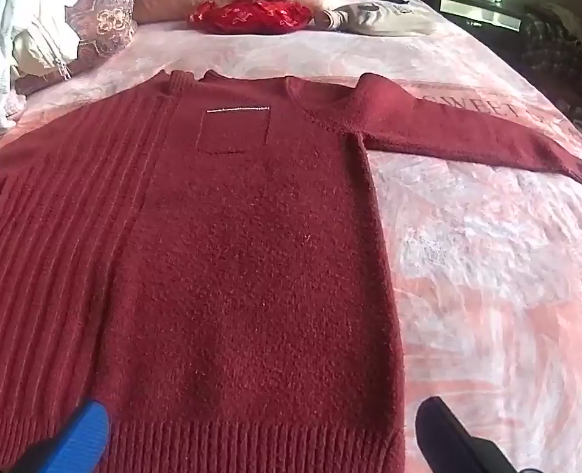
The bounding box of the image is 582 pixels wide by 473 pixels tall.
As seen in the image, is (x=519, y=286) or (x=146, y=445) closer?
(x=146, y=445)

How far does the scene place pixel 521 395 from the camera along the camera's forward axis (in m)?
0.24

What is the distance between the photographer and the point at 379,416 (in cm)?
22.5

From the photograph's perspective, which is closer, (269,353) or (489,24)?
(269,353)

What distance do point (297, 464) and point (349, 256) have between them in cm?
17.7

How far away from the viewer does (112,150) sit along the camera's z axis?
0.45m

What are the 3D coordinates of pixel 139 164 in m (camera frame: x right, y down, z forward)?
(-0.179, -0.092, 0.422)

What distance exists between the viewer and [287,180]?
38.7 centimetres

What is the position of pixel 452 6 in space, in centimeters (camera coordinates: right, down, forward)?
(73.5, -107.1, 134.8)

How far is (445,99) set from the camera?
1.818 feet

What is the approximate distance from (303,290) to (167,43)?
2.463 ft

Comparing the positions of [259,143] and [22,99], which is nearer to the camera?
[259,143]

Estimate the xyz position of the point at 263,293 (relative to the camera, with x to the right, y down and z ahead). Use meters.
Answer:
(-0.022, 0.046, 0.298)

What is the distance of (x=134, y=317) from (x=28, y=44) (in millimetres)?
608

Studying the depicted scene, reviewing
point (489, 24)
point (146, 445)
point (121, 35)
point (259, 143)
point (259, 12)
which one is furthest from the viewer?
point (489, 24)

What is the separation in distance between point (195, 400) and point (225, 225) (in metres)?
0.17

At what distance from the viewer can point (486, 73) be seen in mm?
667

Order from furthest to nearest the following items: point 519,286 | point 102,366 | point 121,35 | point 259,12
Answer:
point 259,12 → point 121,35 → point 519,286 → point 102,366

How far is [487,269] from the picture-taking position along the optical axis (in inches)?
12.78

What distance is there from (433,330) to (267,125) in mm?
314

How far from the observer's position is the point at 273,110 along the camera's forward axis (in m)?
0.49

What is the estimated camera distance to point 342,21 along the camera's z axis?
763 mm

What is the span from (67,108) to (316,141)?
1.561 ft
